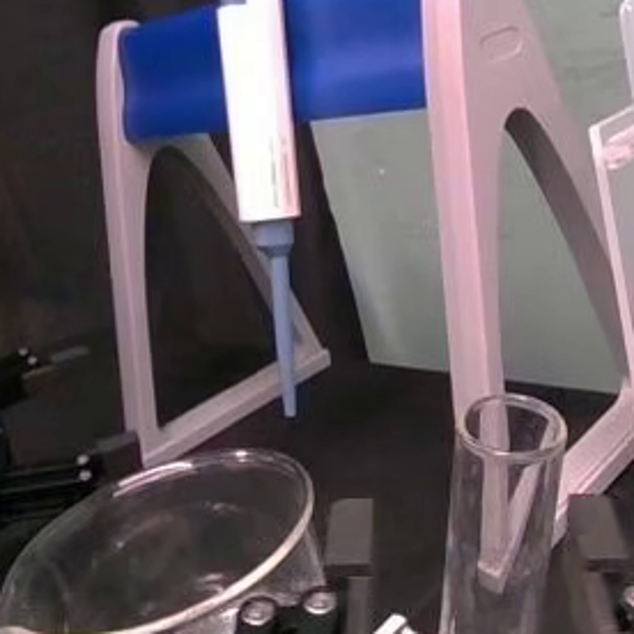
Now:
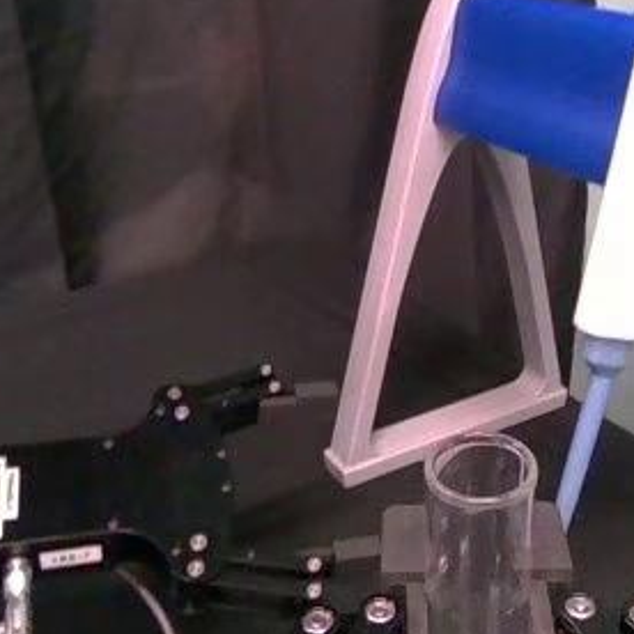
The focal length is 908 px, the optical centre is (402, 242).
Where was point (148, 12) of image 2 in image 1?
out of view
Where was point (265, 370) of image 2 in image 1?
[22, 354]
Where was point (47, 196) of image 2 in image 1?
out of view
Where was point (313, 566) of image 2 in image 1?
[82, 460]
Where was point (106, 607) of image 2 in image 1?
out of view
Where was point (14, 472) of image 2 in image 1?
out of view
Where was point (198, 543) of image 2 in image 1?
out of view
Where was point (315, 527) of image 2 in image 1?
hidden
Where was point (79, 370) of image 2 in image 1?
out of view
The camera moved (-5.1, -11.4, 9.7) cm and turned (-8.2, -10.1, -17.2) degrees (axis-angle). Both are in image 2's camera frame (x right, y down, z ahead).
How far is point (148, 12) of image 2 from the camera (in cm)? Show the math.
Same point in image 1: out of view, so can't triangulate
Depth by eye ≈ 71.9 cm
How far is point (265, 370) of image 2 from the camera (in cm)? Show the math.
Same point in image 1: (22, 354)
Lens distortion: small
Corrected for the turn = (22, 354) rotated by (8.2, 10.1, 17.2) degrees = (201, 135)
Disparity in y = 135 - 370 = -235 px
Pixels from centre = 135 - 242 = -107 px
Depth = (focal length × move down - pixels from centre × move ahead) / disparity = (908 × (-11.4) - (-107) × 9.7) / (-235) = (-10351.2 - (-1037.9)) / (-235) = -9313.3 / (-235) = 39.6 cm
